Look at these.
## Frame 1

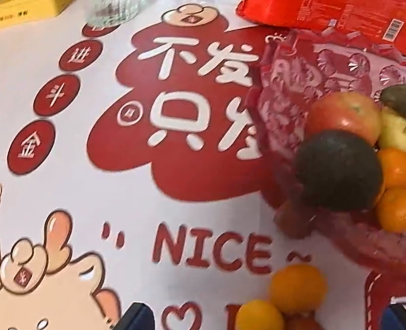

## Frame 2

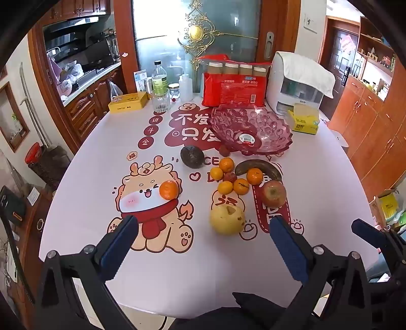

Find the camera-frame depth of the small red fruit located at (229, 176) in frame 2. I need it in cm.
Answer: Approximately 37.9 cm
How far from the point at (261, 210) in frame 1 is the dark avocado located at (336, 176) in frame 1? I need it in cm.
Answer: Approximately 8.3 cm
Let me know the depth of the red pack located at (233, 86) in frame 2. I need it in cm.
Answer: Approximately 55.8 cm
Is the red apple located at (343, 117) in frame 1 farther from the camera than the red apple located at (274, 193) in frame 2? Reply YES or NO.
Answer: NO
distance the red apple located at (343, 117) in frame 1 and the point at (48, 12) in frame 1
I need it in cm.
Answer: Approximately 44.5 cm
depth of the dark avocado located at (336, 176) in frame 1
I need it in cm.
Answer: Approximately 17.2 cm
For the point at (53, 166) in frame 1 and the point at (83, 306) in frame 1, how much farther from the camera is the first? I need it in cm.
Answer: Approximately 6.0 cm
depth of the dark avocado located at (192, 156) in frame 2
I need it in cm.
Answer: Approximately 38.9 cm
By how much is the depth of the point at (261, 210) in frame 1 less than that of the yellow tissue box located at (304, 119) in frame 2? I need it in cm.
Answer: 27.8 cm
